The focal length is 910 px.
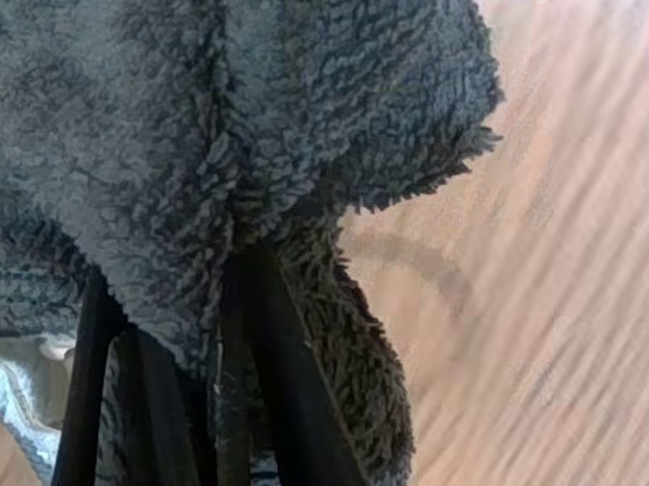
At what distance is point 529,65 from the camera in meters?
0.272

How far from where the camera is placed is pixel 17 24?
4.79 inches

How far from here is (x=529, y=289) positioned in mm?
310

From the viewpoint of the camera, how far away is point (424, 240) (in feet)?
0.973

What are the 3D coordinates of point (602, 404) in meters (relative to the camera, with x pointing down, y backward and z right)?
(0.055, -0.337, 0.091)

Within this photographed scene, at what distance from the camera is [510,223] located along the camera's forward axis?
0.975 feet

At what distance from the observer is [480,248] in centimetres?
30.0

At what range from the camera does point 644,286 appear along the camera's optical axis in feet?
1.033

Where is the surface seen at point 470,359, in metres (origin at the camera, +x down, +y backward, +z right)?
(0.039, -0.321, 0.046)

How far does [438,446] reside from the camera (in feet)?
1.111

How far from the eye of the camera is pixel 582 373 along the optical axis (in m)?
0.330

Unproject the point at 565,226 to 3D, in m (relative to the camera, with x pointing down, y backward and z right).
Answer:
(-0.005, -0.300, 0.070)
